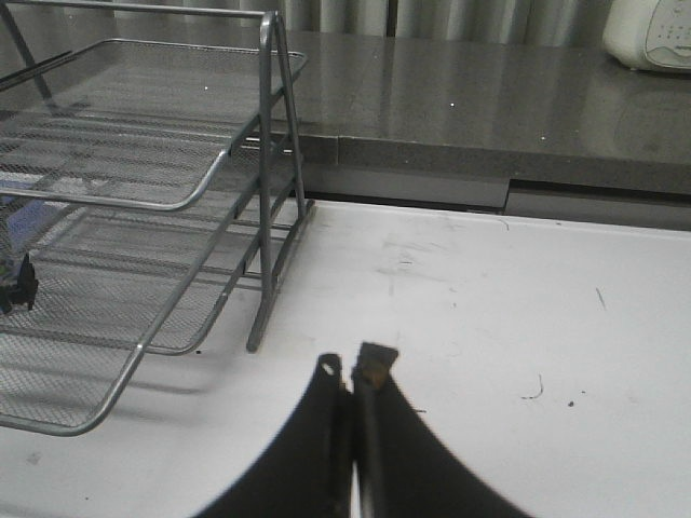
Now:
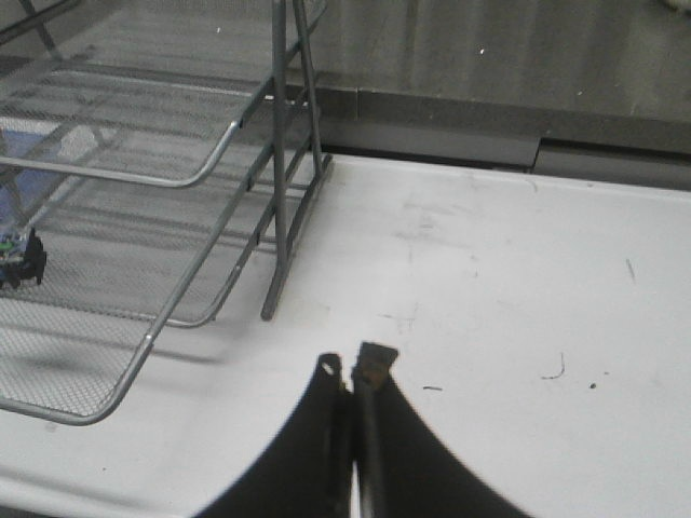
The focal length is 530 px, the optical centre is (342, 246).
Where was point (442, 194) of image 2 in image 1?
[420, 233]
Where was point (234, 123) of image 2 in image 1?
[223, 152]
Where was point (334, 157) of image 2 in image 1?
[316, 201]
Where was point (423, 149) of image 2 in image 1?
[401, 192]
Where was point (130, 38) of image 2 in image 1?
[122, 89]
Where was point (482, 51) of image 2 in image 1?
[453, 104]
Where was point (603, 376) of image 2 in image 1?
[580, 394]
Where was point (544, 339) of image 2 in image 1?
[523, 363]
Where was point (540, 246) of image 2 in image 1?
[515, 278]
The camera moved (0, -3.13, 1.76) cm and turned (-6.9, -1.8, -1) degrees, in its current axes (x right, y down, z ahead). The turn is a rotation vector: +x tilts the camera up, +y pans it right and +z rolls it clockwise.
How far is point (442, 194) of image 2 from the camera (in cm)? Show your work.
Same point in image 1: (420, 233)
Lens distortion: small
Without the rotation = (420, 233) rotated by (6.9, 1.8, 1) degrees = (439, 170)
Disparity in y = 170 - 194 = -24 px
Pixels from centre = 170 - 246 = -76 px
Depth = (focal length * move down - pixels from centre * move ahead) / disparity = (530 * (-3.13) - (-76) * 1.76) / (-24) = (-1658.9 - (-133.76)) / (-24) = -1525.14 / (-24) = 63.5 cm
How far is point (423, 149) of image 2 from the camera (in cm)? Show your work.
Same point in image 1: (401, 192)
Lens distortion: small
Without the rotation = (401, 192) rotated by (6.9, 1.8, 1) degrees = (421, 127)
Disparity in y = 127 - 149 = -22 px
Pixels from centre = 127 - 246 = -119 px
Depth = (focal length * move down - pixels from centre * move ahead) / disparity = (530 * (-3.13) - (-119) * 1.76) / (-22) = (-1658.9 - (-209.44)) / (-22) = -1449.46 / (-22) = 65.9 cm
